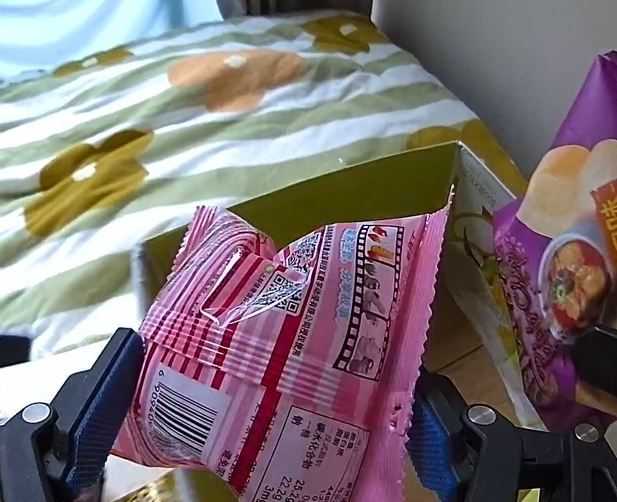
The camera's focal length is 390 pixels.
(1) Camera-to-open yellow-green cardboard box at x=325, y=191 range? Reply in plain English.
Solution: Close to 27.3 cm.
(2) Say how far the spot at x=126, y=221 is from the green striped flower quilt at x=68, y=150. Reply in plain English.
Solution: approx 26.2 cm
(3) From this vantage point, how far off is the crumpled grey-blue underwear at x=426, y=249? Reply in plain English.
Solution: The camera can't see the crumpled grey-blue underwear from here.
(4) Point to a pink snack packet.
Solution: x=287, y=355
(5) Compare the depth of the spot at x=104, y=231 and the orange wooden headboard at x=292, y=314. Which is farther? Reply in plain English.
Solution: I can't spot any orange wooden headboard.
